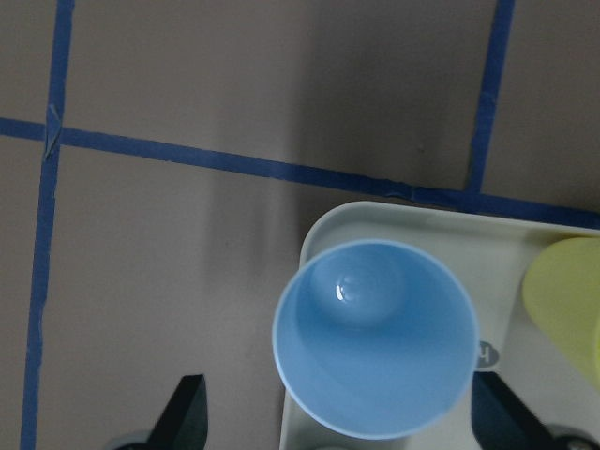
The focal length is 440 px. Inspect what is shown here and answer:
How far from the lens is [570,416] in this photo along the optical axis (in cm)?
24.7

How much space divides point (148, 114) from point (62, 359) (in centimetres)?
15.8

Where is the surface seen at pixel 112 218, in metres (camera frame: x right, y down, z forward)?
(-0.113, -0.003, 0.256)

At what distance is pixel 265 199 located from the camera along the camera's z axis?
0.249 m

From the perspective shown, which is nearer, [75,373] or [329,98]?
[329,98]

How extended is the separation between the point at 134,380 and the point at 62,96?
0.171m

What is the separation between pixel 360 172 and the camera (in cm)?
24.6

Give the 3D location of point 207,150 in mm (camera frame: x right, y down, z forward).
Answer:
(-56, -42, 247)

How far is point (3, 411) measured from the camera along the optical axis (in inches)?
10.69

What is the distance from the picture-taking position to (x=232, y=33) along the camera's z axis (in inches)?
9.47

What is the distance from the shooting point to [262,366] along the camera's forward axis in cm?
25.8

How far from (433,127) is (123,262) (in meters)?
0.194

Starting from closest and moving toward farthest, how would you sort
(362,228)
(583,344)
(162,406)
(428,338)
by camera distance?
(583,344)
(428,338)
(362,228)
(162,406)

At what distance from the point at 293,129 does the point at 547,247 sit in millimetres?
150

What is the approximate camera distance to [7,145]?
0.253 metres

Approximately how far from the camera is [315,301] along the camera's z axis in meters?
0.232

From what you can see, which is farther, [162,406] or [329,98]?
[162,406]

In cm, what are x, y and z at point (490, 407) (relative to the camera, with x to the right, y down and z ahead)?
(5.1, 5.1, 12.3)

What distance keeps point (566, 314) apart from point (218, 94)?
0.666 feet

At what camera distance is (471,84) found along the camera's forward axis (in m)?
0.238

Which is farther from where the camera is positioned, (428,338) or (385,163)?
(385,163)

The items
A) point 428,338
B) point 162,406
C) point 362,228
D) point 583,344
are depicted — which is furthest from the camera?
point 162,406

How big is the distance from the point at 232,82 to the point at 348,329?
149 millimetres
